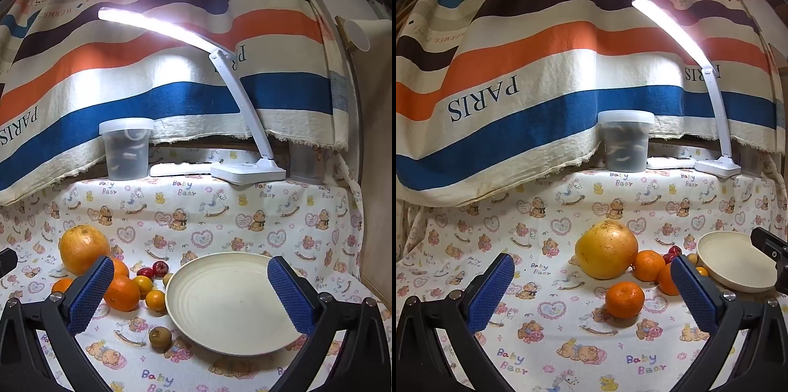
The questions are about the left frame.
Calculate the distance from the plate located at (221, 301) to the surface at (161, 231).
A: 38 millimeters
B: 75 millimeters
C: 149 millimeters
=> C
The surface at (295, 80) — depth?
A: 72 millimeters
B: 125 millimeters
C: 216 millimeters
D: 373 millimeters
=> C
distance the surface at (230, 233) and the surface at (200, 252)
A: 29 millimeters
B: 15 millimeters
C: 58 millimeters
=> C
